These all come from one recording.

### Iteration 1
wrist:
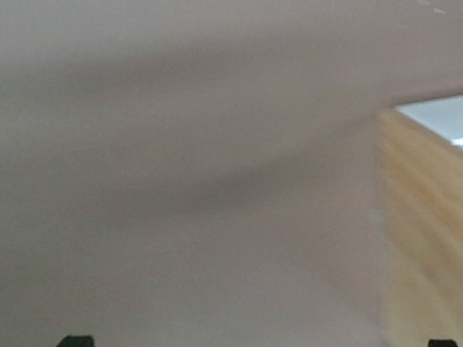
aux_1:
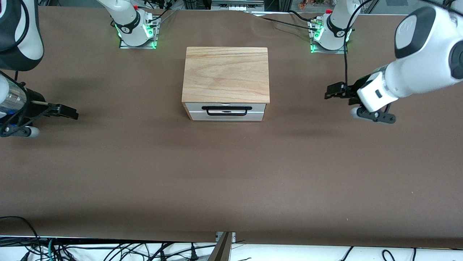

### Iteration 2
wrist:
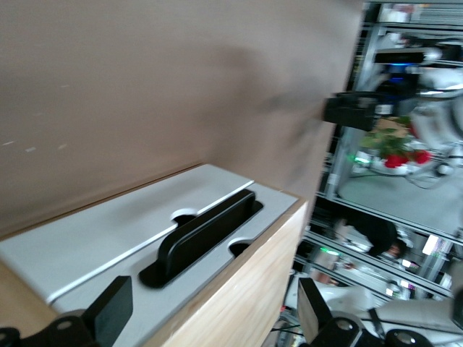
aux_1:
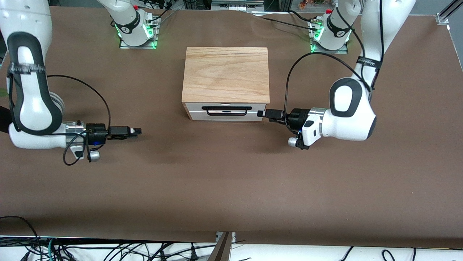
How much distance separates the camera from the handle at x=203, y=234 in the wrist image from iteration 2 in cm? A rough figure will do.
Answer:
29 centimeters
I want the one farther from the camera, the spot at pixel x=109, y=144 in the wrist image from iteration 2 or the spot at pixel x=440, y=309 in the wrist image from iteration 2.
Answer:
the spot at pixel x=440, y=309 in the wrist image from iteration 2
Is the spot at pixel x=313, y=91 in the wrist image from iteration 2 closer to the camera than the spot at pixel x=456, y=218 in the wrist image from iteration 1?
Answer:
no
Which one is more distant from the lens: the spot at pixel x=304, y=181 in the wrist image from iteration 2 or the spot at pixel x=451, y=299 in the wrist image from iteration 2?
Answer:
the spot at pixel x=304, y=181 in the wrist image from iteration 2
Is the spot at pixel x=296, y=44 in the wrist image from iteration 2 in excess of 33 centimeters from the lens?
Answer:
yes
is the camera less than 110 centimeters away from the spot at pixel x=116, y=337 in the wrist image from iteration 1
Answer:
yes
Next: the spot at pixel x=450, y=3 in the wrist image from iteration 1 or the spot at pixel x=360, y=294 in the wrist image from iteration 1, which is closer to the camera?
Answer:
the spot at pixel x=450, y=3 in the wrist image from iteration 1
